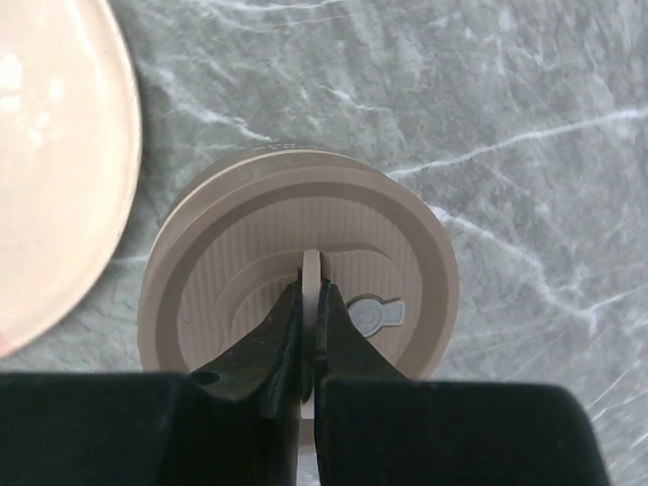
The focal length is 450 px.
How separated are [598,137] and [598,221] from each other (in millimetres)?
50

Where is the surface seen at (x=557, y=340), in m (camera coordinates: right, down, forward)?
(0.148, 0.062, 0.281)

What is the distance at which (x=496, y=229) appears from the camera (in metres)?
0.24

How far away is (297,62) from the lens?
7.36 inches

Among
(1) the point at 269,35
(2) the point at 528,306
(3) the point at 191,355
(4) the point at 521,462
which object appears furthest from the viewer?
(2) the point at 528,306

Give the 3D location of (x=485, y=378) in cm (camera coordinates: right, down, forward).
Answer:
(10.0, 8.4, 27.8)

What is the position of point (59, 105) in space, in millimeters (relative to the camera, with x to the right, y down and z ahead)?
(-98, -51, 164)

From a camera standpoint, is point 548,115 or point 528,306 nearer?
point 548,115

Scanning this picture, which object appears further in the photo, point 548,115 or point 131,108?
point 548,115

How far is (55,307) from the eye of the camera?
18.4cm

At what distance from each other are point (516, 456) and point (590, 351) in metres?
0.31

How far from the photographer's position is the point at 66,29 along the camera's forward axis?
0.514 ft

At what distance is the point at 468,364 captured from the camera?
27.0 cm

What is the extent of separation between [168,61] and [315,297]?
115mm

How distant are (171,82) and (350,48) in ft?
0.25

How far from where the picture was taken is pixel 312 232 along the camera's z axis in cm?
15.1

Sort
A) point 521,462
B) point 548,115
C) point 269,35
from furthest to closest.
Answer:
point 548,115 > point 269,35 > point 521,462

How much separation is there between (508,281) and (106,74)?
223mm

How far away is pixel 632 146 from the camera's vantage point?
24.3 centimetres

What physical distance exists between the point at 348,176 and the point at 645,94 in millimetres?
196

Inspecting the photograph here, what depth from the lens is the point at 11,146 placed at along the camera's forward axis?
166mm

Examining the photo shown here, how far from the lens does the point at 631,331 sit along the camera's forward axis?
0.969 ft

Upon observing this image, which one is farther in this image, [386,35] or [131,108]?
[386,35]
